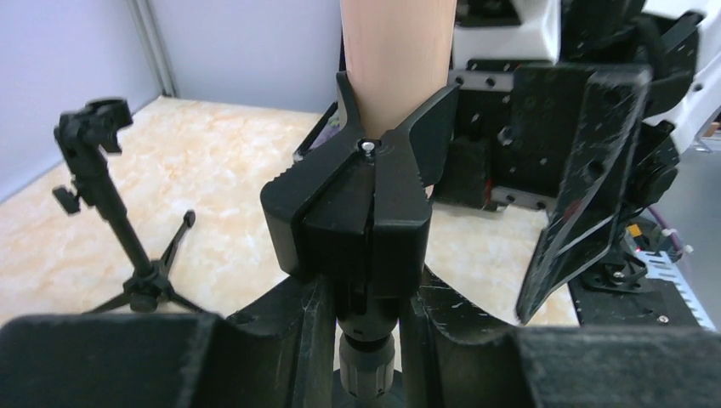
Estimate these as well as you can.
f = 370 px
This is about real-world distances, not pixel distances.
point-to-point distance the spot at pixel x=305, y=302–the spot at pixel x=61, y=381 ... 5.7cm
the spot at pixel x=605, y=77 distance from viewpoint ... 16.6cm
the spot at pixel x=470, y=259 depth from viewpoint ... 42.5cm
